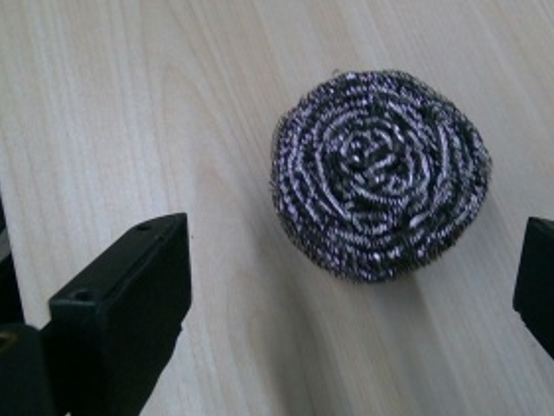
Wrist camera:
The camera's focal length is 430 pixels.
Q1. The round steel-wool scourer at pixel (381, 172) and pixel (257, 347): which is further from the camera? Tell me briefly.
A1. Farther: pixel (257, 347)

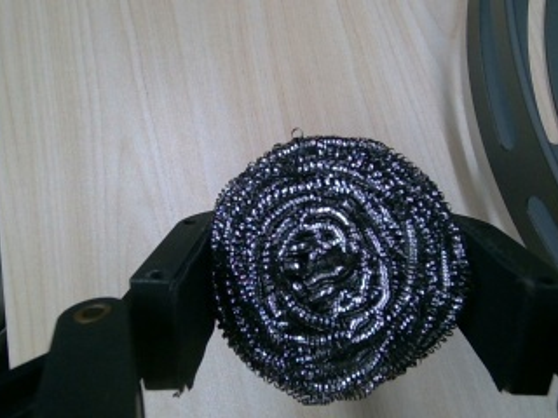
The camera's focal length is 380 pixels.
Q2. The round steel-wool scourer at pixel (340, 276) and pixel (394, 119): which is further from the camera? Tell me briefly.
A2. Farther: pixel (394, 119)

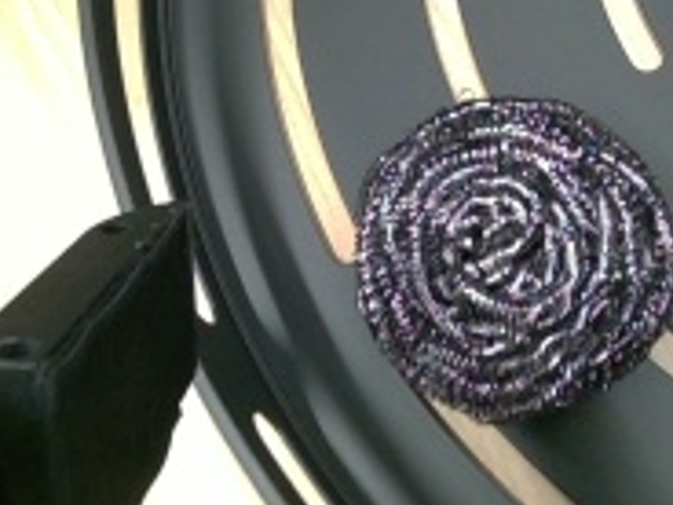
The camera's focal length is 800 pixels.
Q3. The steel scourer at pixel (517, 254) and pixel (645, 375): which is further from the camera? Tell me briefly.
A3. Farther: pixel (645, 375)

